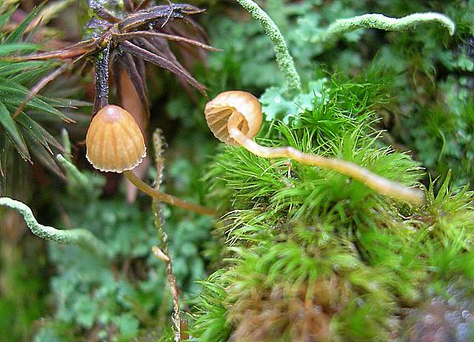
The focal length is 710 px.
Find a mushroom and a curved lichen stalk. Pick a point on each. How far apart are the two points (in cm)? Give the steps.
Mushroom: at (247, 123), depth ≈ 10.8 cm
Curved lichen stalk: at (384, 24), depth ≈ 11.1 cm
Gap in the image plane ≈ 2.6 cm
Depth gap = 11.1 - 10.8 = 0.3 cm
Straight-line distance = √(gap in the image plane² + depth gap²) = √(2.6² + 0.3²) = 2.6 cm
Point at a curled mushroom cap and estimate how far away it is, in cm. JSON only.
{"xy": [114, 140], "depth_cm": 10.3}
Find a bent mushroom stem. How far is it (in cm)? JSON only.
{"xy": [325, 162], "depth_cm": 10.0}
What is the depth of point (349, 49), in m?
0.129
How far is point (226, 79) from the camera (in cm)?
13.0
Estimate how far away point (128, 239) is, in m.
0.131
